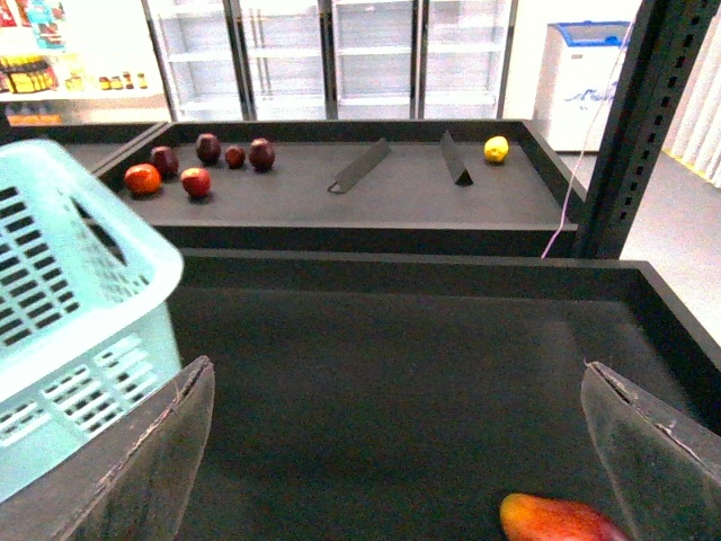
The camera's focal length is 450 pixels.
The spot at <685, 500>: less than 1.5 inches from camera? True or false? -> false
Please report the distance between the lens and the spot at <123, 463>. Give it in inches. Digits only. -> 2.6
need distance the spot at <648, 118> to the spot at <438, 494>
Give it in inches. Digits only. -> 23.5
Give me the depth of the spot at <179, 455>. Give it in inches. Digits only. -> 3.3
